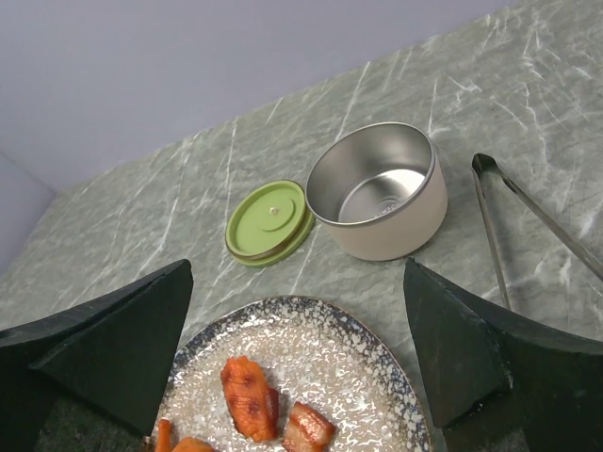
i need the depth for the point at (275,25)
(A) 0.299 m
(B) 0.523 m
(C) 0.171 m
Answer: (B)
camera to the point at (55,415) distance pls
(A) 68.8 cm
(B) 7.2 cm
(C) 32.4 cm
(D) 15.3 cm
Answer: (B)
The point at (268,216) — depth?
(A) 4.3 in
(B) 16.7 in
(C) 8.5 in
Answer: (B)
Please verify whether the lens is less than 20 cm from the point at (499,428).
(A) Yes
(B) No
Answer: (A)
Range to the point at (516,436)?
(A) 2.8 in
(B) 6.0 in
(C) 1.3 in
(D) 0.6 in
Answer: (A)
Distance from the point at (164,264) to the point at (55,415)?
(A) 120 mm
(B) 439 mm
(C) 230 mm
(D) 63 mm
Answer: (B)
